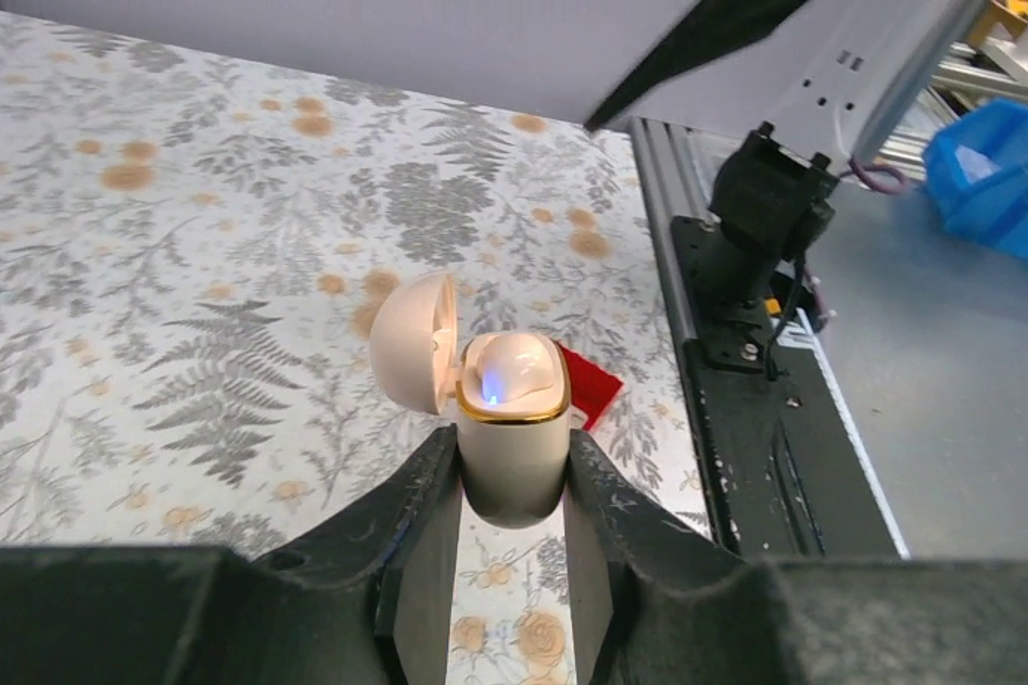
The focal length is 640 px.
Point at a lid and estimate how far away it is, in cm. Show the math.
Pixel: (413, 326)
Endpoints: (413, 282), (413, 408)
Size in pixels = 408 - 282 = 126 px
Actual size: about 2.5 cm
Distance = focal length * actual size / size in pixels = 640 * 2.5 / 126 = 12.7 cm
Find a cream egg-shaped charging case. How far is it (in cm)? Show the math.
Pixel: (505, 380)
Endpoints: (406, 285), (562, 489)
Size in pixels = sqrt((562 - 406)^2 + (489 - 285)^2) = 257 px
Actual size: about 5.0 cm
Distance = focal length * actual size / size in pixels = 640 * 5.0 / 257 = 12.5 cm
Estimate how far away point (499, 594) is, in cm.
36.4
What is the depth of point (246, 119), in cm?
62.5
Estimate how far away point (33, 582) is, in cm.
3.3
